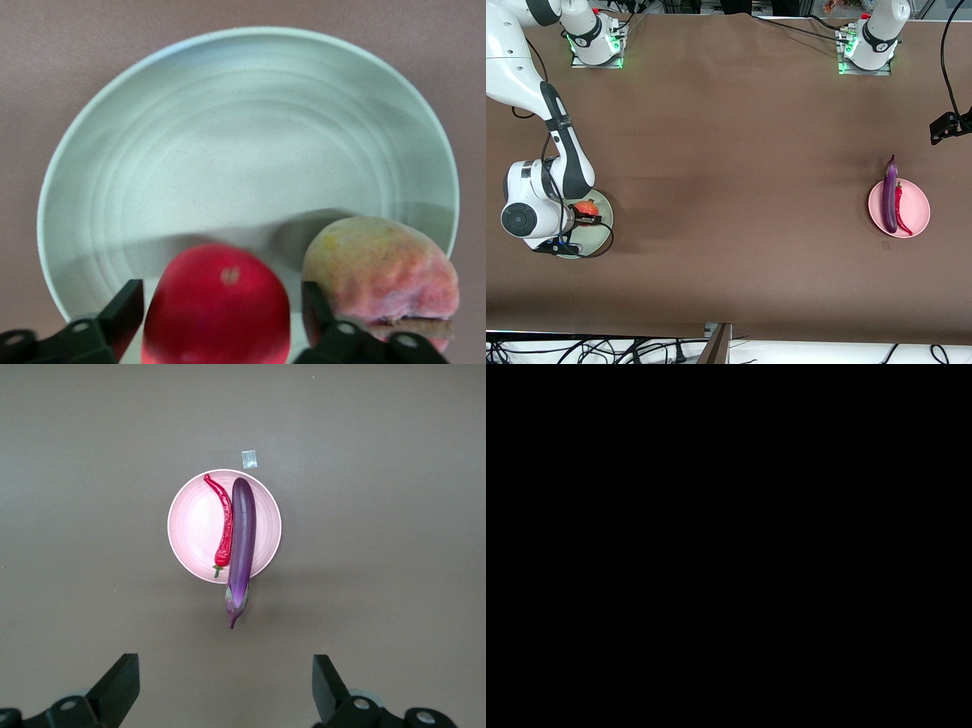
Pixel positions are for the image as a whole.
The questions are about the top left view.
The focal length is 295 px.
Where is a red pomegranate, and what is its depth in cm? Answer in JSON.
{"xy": [216, 303], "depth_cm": 12.8}
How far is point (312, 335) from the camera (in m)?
0.124
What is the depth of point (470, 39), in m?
0.161
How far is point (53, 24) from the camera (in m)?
0.138
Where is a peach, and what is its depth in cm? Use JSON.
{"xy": [380, 273], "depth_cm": 13.0}
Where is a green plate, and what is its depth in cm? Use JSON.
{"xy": [227, 129], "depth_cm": 15.9}
